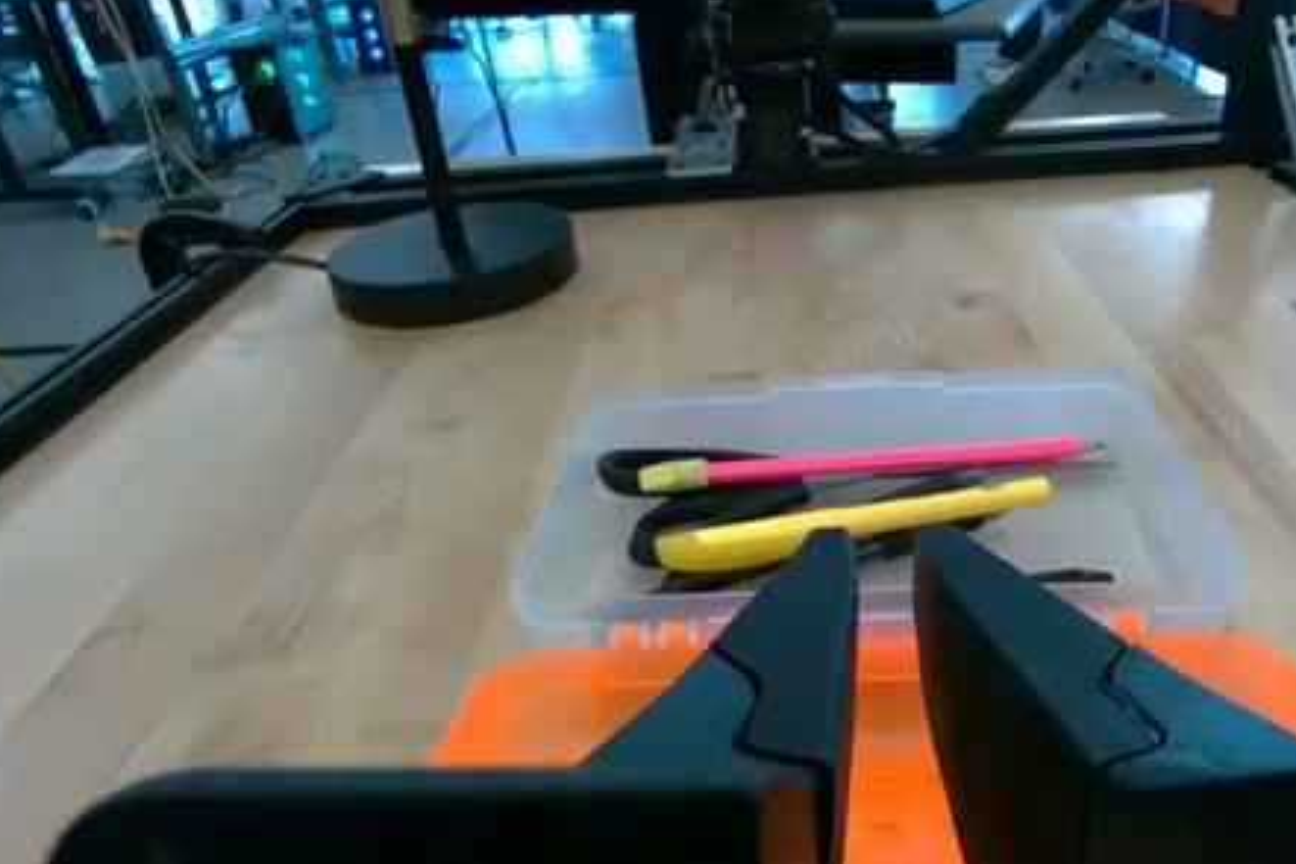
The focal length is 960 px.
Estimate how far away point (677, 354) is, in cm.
50.8
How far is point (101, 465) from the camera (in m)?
0.442
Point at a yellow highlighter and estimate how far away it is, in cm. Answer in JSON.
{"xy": [715, 551], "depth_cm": 31.4}
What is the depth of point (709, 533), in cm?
31.7
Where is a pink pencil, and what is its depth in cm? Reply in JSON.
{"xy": [677, 477], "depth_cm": 35.2}
